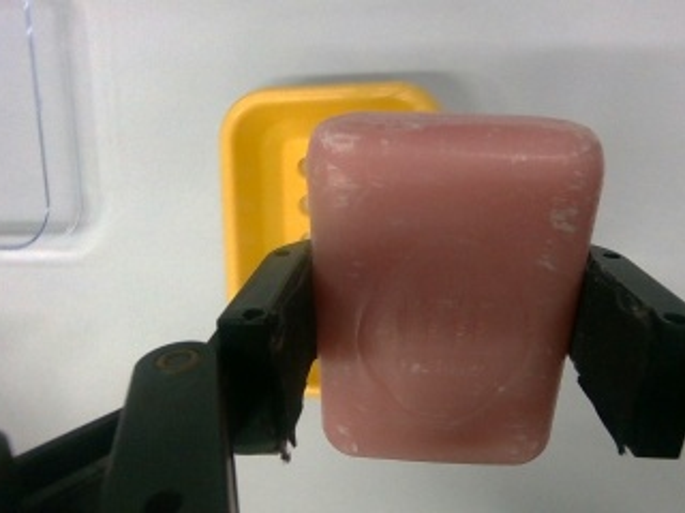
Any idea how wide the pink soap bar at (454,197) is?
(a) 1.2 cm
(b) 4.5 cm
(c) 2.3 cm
(b) 4.5 cm
